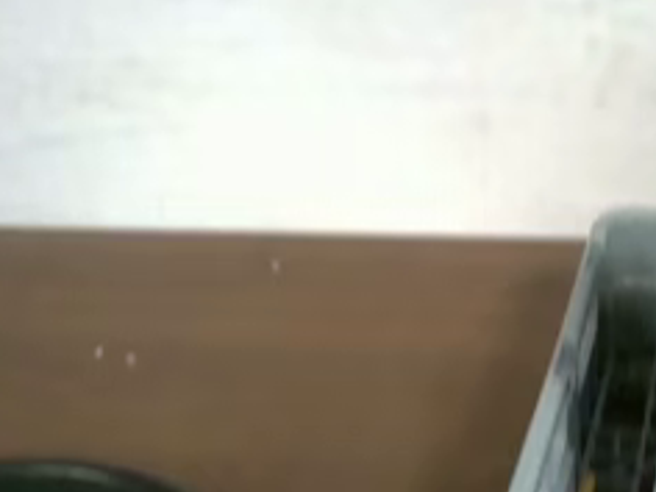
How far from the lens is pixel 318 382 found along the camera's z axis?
1.924 feet

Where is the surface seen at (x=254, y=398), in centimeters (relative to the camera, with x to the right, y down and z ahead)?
(-4.4, 9.6, 58.2)

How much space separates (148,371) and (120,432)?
59 millimetres

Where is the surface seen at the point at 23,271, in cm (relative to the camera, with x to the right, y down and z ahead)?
(-23.7, 2.0, 75.6)

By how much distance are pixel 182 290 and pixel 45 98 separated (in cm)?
19.2

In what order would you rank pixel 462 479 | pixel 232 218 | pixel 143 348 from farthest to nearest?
pixel 232 218, pixel 143 348, pixel 462 479

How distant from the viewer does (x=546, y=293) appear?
0.635 m

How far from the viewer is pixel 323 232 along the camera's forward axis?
749mm

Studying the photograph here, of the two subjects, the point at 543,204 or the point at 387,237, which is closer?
the point at 543,204

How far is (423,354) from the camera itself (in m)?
0.594

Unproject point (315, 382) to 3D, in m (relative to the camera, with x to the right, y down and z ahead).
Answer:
(-0.006, 0.087, 0.587)

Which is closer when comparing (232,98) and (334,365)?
(334,365)

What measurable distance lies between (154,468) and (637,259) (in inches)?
12.17

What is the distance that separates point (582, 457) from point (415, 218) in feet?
0.965

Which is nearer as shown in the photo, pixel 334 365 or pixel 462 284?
pixel 334 365

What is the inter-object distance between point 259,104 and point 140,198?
0.143 m

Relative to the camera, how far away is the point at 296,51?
67.3cm

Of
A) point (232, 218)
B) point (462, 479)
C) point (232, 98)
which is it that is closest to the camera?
point (462, 479)

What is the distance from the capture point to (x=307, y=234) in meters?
0.749

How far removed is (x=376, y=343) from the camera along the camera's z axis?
0.613 m

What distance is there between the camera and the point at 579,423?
45.0 centimetres

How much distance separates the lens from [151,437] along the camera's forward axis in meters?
0.562

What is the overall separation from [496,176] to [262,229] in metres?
0.201
